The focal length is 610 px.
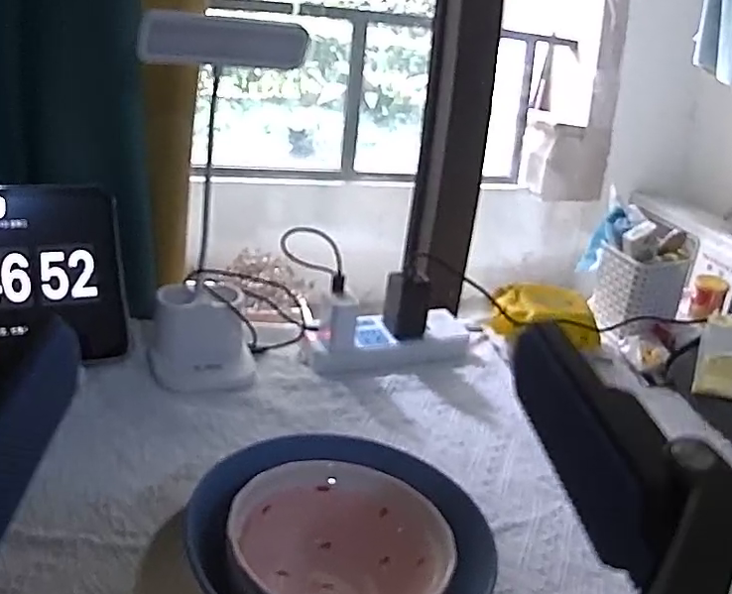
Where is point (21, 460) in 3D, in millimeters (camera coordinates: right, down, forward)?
(-58, 32, 92)

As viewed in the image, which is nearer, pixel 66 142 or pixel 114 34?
pixel 114 34

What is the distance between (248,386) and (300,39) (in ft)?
1.10

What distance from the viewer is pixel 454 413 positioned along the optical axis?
601mm

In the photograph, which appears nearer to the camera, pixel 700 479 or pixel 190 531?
pixel 700 479

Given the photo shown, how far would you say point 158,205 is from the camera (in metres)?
0.59

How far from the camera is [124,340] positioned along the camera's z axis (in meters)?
0.57

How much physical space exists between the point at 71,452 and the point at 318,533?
229 millimetres

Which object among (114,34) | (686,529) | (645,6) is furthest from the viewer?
(645,6)

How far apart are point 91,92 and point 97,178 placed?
90mm

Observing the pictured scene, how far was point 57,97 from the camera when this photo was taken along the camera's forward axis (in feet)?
1.62

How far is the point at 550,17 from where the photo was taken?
2.14m

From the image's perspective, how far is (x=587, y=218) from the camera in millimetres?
2538

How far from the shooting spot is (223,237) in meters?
2.03

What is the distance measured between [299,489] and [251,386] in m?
0.26

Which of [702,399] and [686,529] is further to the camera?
[702,399]

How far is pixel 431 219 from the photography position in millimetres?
805

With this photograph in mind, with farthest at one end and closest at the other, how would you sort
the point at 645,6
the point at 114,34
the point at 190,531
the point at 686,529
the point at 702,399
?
1. the point at 645,6
2. the point at 702,399
3. the point at 114,34
4. the point at 190,531
5. the point at 686,529

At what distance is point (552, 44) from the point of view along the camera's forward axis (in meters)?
2.23

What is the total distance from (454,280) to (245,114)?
1457 millimetres

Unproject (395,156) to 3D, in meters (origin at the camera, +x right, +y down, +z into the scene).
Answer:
(0.114, -0.527, 2.255)

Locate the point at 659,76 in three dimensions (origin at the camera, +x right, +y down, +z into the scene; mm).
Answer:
(1308, -878, 2309)

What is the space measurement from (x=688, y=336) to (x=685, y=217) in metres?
1.85
